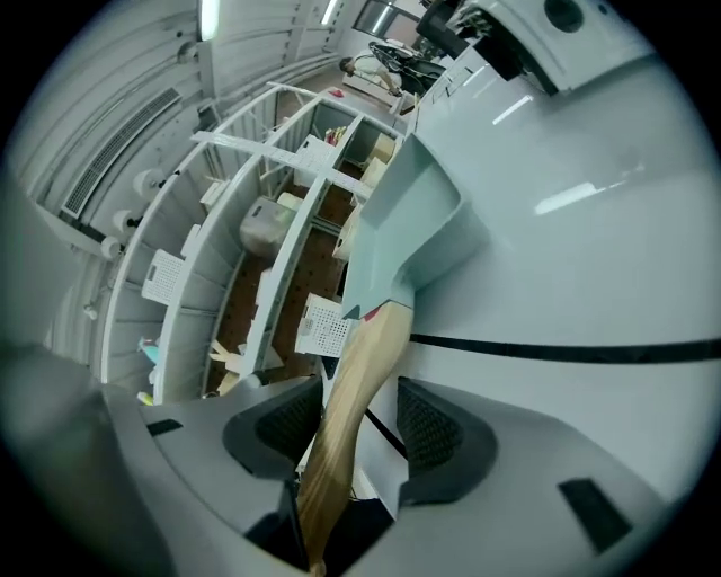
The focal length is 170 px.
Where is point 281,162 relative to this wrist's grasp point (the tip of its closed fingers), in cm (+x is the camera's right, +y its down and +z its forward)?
(-47.1, -83.2, 70.8)

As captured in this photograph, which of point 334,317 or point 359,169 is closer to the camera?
point 334,317

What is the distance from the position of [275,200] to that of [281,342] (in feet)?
4.063

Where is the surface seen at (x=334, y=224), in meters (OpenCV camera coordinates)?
(-0.251, -0.630, 1.484)

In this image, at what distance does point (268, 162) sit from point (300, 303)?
1.069m

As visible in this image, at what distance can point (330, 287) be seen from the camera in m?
1.483

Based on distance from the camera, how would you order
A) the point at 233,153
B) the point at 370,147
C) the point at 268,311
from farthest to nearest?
1. the point at 370,147
2. the point at 233,153
3. the point at 268,311

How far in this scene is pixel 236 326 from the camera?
44.74 inches

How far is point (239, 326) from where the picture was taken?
114.8 centimetres

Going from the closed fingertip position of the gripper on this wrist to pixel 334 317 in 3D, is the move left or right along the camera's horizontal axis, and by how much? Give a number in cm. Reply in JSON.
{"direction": "left", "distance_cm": 11.5}

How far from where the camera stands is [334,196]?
159.4 centimetres

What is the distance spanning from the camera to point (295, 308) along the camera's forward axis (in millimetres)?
1335

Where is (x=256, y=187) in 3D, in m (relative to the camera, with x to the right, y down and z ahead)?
(-0.710, -0.718, 0.938)

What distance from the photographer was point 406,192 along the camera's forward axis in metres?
0.226

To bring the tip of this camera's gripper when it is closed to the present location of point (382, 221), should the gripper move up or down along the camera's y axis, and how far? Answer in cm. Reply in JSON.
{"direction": "up", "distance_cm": 17.4}

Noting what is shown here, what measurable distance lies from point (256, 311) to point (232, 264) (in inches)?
15.84

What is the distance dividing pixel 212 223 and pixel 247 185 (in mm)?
355

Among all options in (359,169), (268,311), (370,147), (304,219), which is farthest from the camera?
(359,169)

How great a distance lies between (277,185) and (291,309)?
3.743ft

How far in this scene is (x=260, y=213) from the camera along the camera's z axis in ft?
2.465

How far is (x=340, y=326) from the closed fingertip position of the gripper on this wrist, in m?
0.672

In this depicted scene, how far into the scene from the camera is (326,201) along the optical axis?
155.4 centimetres

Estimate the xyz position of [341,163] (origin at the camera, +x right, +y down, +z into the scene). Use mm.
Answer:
(-222, -1473, 1658)

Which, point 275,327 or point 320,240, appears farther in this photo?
point 320,240

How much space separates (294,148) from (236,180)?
2.942ft

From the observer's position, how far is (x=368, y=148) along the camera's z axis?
1490mm
